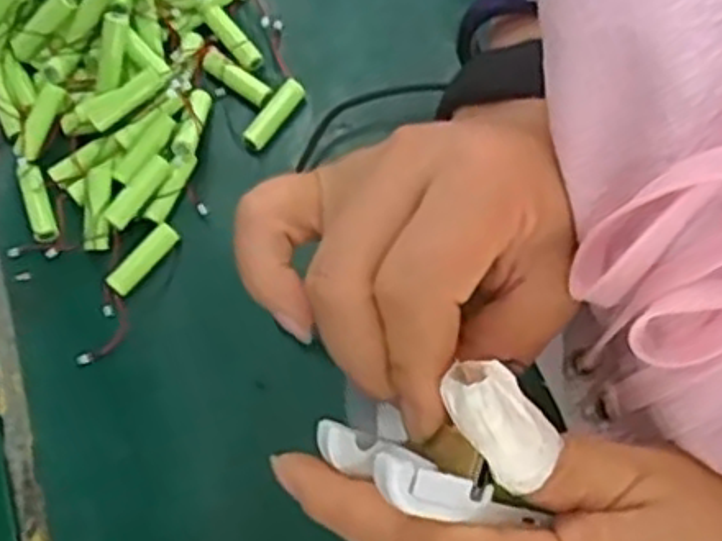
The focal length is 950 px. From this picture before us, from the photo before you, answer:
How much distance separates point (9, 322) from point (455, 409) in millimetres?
419

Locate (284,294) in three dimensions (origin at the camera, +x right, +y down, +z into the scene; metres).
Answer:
(-0.021, 0.007, 0.266)

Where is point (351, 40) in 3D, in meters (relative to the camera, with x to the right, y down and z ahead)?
(-0.006, -0.149, 0.614)

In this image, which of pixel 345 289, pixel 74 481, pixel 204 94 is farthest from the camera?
pixel 204 94

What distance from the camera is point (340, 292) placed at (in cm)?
24.0

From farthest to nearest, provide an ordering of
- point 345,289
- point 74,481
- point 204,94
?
point 204,94 > point 74,481 > point 345,289

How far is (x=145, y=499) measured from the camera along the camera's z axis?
0.538 m

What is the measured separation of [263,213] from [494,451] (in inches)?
3.61

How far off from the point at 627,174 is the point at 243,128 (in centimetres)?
39.6

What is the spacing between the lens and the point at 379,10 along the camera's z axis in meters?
0.621

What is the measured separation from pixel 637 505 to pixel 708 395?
0.114ft

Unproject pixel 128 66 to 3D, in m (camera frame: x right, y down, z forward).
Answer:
(-0.142, -0.125, 0.588)

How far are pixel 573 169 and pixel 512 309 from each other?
0.042 meters

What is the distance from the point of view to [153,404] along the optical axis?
0.546m

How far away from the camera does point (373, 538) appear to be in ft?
0.781

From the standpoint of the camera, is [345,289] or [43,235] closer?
[345,289]

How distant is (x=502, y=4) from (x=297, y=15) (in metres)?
0.317

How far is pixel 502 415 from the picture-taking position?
221 millimetres

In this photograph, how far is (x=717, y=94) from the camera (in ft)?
0.733

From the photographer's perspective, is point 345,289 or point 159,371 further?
point 159,371

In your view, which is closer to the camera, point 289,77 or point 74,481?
point 74,481

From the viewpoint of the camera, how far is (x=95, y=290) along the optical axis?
0.565 meters

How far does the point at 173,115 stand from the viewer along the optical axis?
577mm
